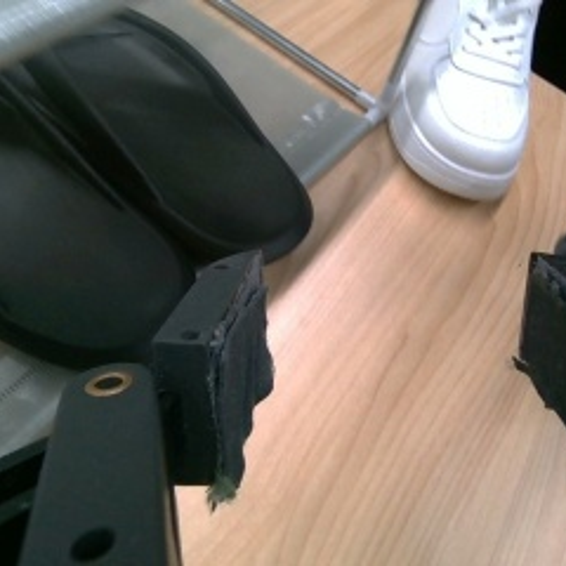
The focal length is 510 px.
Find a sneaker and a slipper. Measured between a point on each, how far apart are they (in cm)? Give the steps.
Sneaker: at (461, 112), depth ≈ 35.9 cm
Slipper: at (173, 140), depth ≈ 31.4 cm
Offset across the image ≈ 19.0 cm
Depth offset = 35.9 - 31.4 = 4.5 cm
Distance = √(offset across the image² + depth offset²) = √(19.0² + 4.5²) = 19.5 cm
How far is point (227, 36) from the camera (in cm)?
41.7
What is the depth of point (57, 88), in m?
0.283
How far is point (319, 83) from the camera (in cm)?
41.6
